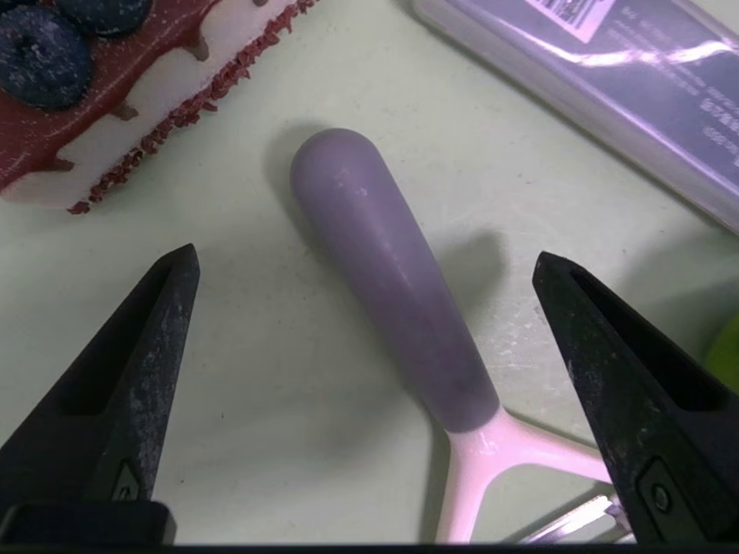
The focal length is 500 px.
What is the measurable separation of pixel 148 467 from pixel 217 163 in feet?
0.261

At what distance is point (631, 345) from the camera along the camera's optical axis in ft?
0.321

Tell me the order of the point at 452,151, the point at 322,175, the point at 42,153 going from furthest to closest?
1. the point at 452,151
2. the point at 322,175
3. the point at 42,153

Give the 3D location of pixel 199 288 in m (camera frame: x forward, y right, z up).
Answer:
(0.134, -0.047, -0.003)

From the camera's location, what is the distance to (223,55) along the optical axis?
0.358 ft

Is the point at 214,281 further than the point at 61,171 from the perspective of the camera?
Yes

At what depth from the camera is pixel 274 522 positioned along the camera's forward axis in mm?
145

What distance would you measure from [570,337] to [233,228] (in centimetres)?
8.7

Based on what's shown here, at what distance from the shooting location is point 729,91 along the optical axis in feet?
0.435

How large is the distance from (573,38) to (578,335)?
7.3 cm

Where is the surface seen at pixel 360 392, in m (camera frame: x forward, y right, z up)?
(0.144, -0.003, -0.033)

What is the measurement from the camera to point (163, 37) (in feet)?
0.282

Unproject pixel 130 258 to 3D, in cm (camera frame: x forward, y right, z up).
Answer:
(13.0, -6.5, 0.5)

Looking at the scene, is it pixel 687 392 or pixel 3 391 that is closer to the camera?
pixel 687 392

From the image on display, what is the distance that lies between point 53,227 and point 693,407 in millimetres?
148

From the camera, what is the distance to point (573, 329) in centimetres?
10.9

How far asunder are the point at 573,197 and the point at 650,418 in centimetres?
7.9

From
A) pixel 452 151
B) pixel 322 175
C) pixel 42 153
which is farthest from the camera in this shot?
pixel 452 151

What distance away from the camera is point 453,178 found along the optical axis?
140mm

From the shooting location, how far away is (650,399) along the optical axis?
0.269ft

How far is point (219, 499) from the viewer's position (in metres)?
0.142

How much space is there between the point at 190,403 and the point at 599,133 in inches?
5.28

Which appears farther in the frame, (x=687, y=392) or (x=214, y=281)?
(x=214, y=281)
